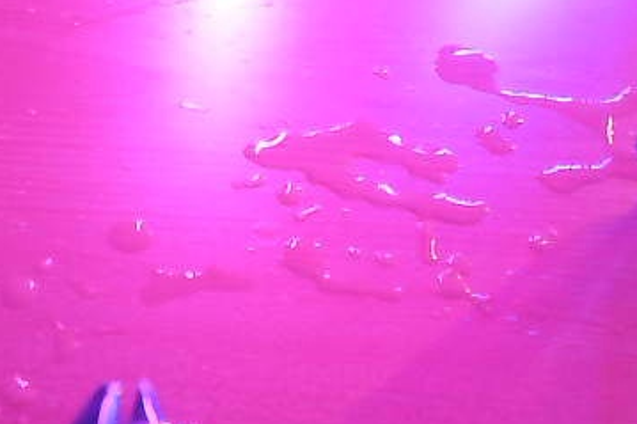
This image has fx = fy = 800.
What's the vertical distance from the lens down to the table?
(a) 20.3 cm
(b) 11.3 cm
a
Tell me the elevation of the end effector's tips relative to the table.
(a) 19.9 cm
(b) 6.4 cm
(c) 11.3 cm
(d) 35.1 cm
c
